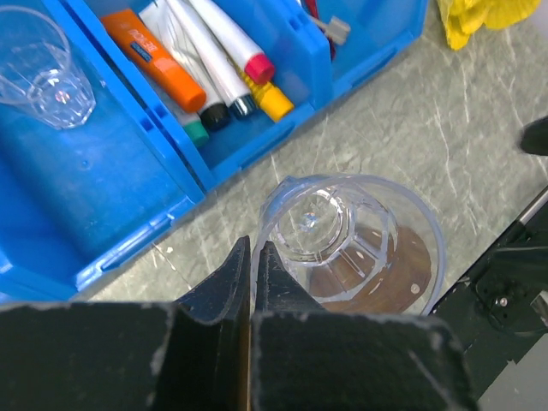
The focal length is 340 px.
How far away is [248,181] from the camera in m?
0.385

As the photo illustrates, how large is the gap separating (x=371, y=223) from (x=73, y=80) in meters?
0.345

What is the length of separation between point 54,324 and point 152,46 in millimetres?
367

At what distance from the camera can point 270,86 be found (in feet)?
1.209

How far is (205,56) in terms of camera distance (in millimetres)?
347

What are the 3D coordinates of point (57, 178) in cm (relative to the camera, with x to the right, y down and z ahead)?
(-22.6, -3.1, 34.9)

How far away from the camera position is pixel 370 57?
14.42 inches

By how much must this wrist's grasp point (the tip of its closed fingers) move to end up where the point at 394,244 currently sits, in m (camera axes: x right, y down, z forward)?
(0.071, 0.002, 0.029)

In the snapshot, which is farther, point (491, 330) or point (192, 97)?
point (491, 330)

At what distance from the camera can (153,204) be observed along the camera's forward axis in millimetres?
362

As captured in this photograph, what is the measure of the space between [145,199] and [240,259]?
0.278 m

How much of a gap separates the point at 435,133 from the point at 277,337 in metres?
0.467

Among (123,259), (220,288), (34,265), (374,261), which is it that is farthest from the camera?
(123,259)

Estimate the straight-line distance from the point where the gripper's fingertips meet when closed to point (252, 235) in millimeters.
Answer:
231

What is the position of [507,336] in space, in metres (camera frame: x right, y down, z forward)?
(0.294, 0.162, 0.416)

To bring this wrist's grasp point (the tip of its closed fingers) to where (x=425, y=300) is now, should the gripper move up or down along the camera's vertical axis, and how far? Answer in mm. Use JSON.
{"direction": "down", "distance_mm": 26}

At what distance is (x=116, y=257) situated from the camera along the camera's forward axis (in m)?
0.303

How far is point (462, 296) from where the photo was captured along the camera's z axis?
0.414 meters

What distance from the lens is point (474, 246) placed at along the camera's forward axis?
427 mm

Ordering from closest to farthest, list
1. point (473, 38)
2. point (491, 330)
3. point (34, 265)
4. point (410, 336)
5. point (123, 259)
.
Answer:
point (410, 336) → point (34, 265) → point (123, 259) → point (491, 330) → point (473, 38)

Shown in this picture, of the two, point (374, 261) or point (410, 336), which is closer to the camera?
point (410, 336)

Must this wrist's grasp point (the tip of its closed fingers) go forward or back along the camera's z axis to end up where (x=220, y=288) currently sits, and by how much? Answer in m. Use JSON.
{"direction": "back", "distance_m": 0.059}

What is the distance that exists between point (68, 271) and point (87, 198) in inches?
3.43

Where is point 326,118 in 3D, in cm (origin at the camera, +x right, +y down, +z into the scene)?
(6.6, -10.9, 41.0)

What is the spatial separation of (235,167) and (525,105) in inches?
16.76

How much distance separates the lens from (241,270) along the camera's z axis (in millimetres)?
105

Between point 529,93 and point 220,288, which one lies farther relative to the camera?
point 529,93
